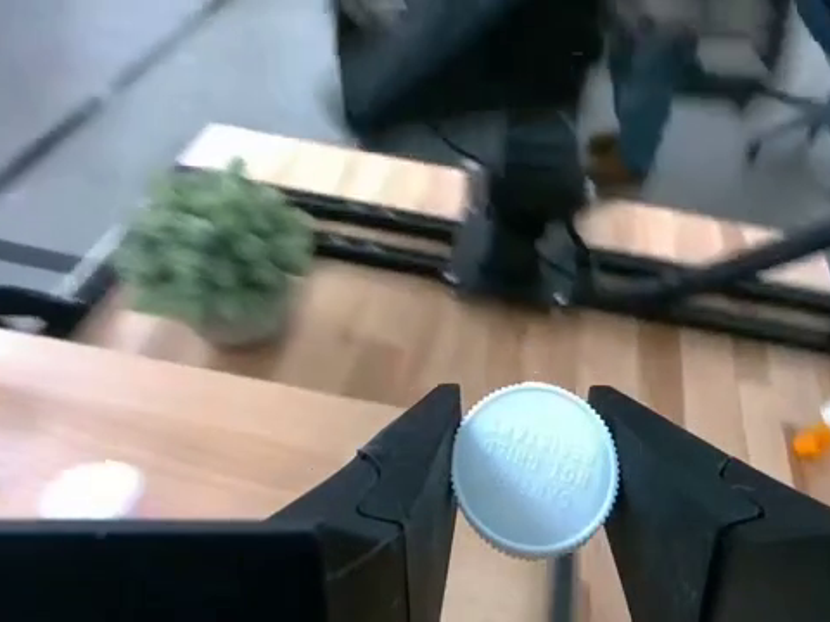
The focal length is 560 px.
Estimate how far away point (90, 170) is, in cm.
184.3
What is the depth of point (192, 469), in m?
0.273
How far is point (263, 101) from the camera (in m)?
2.189
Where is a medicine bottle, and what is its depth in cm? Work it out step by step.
Position in the image: (533, 470)
Edges: (535, 382), (535, 558)
Span in pixels = 558 − 382 = 176 px
Real span ≈ 2.8 cm
Depth = focal length × real span ÷ span in pixels = 560 × 2.8 ÷ 176 = 8.9 cm
